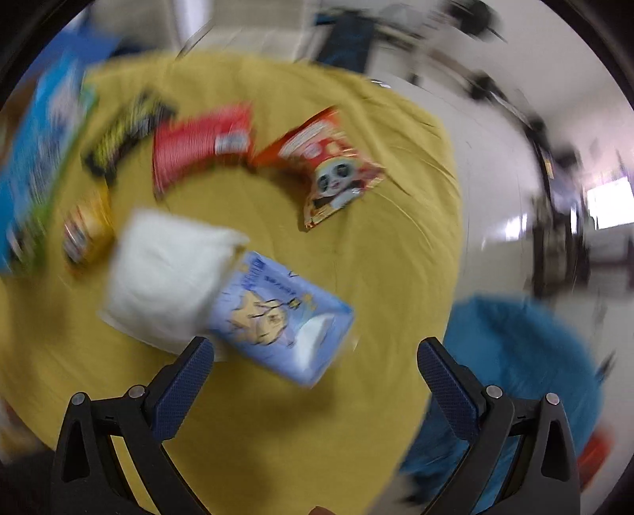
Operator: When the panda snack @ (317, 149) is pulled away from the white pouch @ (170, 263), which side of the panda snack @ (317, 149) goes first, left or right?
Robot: Right.
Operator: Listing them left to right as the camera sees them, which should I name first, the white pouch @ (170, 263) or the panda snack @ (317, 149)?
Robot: The white pouch.
